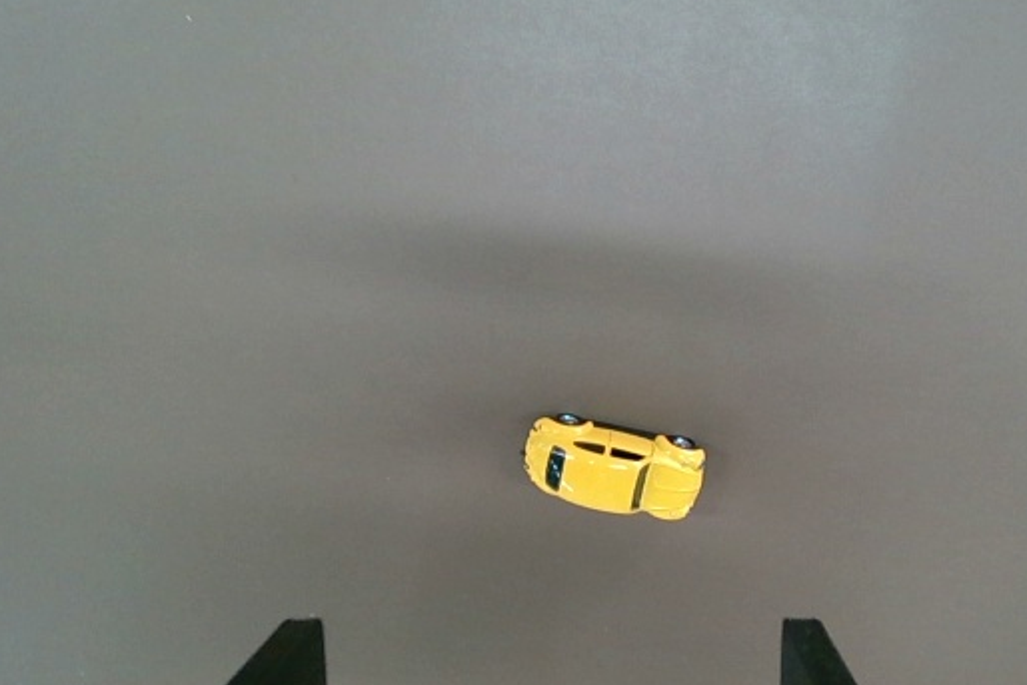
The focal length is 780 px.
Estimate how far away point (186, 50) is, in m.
0.416
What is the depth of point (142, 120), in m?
0.427
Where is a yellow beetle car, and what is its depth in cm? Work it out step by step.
Location: (608, 468)
Opposite edges: (525, 449), (701, 486)
Span in pixels = √((701 − 525)² + (486 − 449)²) = 180 px
Physical span ≈ 10.4 cm
Distance = focal length × physical span ÷ span in pixels = 780 × 10.4 ÷ 180 = 45.1 cm
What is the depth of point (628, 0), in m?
0.400
